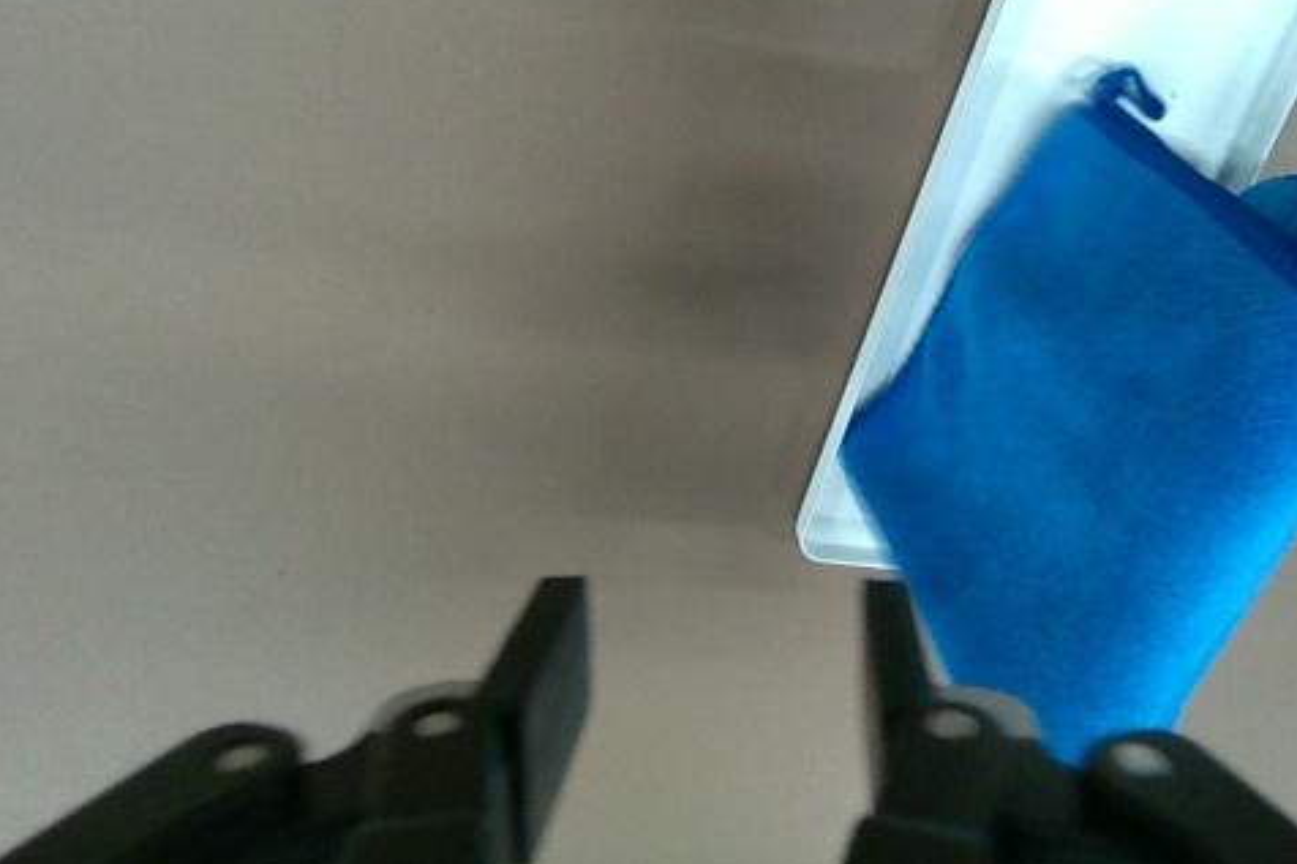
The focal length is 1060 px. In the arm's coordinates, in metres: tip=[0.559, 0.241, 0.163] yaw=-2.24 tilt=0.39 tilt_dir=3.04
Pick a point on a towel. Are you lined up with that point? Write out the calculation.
Towel: pixel (1145, 377)
Where the gripper would land: (628, 269)
Offset right in the picture: about 0.110 m
Offset up in the picture: about 0.003 m
Picture right, in the arm's axes = (cos(yaw), sin(yaw)) = (cos(-2.24), sin(-2.24)) = (-0.620, -0.784)
Picture up, in the arm's axes = (-sin(yaw), cos(yaw)) = (0.784, -0.620)
Move = offset right * picture right + offset up * picture up = 0.110 * (-0.620, -0.784) + 0.003 * (0.784, -0.620) = (-0.066, -0.088) m
New position = tip + move = (0.559, 0.241) + (-0.066, -0.088) = (0.493, 0.153) m
Length of the move = sqrt((-0.066)^2 + (-0.088)^2) = 0.110 m
Lined up (within 0.02 m)? 0.110 >= 0.02, so no
